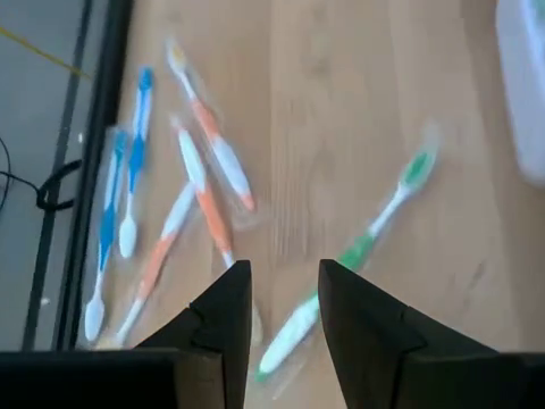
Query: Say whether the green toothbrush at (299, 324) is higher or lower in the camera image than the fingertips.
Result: In the camera image, the green toothbrush at (299, 324) appears lower than the fingertips.
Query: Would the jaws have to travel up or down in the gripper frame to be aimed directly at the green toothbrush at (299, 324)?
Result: It's down.
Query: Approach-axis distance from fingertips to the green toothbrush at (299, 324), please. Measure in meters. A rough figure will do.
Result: Roughly 0.10 meters ahead of the tips.
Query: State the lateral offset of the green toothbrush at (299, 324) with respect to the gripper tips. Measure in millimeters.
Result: 22 millimeters right or so.
